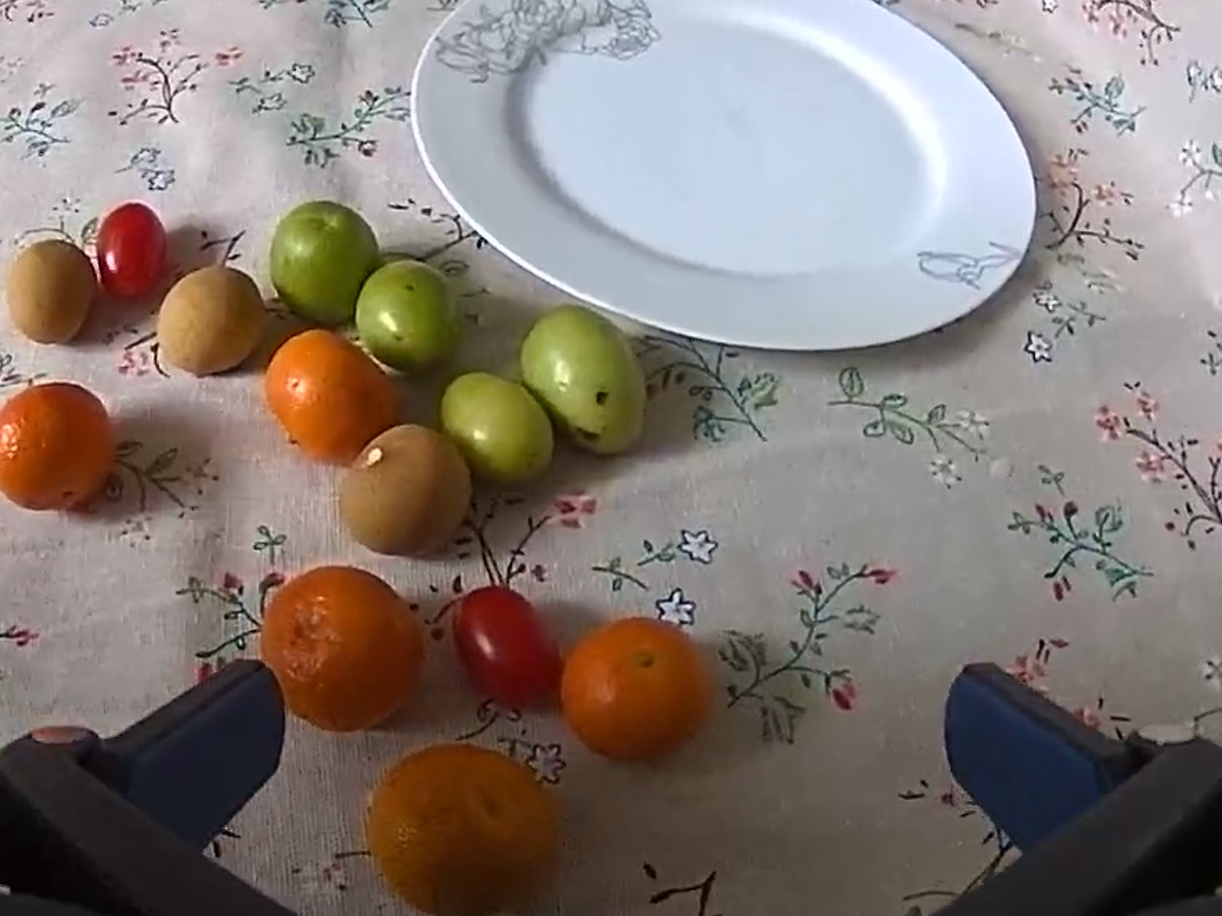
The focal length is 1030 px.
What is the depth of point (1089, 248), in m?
0.33
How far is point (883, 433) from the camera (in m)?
0.27
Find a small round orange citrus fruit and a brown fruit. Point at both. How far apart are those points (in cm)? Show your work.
Small round orange citrus fruit: at (464, 832), depth ≈ 17.5 cm
Brown fruit: at (403, 501), depth ≈ 21.7 cm
Offset across the image ≈ 6.0 cm
Depth offset = 21.7 − 17.5 = 4.2 cm
Distance = √(offset across the image² + depth offset²) = √(6.0² + 4.2²) = 7.3 cm
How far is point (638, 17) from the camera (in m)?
0.36
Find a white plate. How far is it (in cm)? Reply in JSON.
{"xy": [710, 145], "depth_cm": 32.6}
